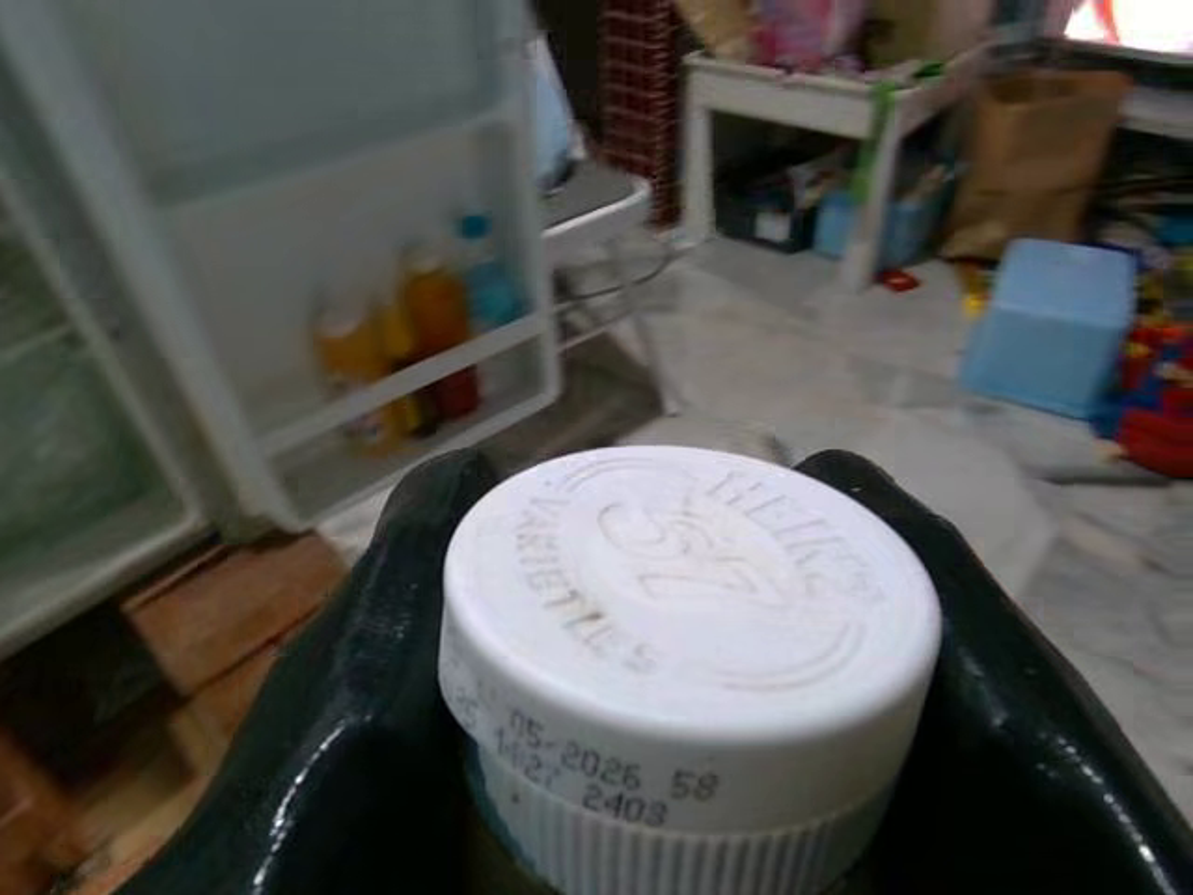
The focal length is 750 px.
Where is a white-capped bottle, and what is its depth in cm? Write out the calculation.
Position in the image: (690, 646)
Endpoints: (437, 670), (932, 670)
Apparent size = 932 - 437 = 495 px
Real size ≈ 3.8 cm
Depth = focal length * real size / apparent size = 750 * 3.8 / 495 = 5.8 cm
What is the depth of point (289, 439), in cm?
74.0
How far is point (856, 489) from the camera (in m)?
0.08
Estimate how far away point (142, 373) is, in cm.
69.0
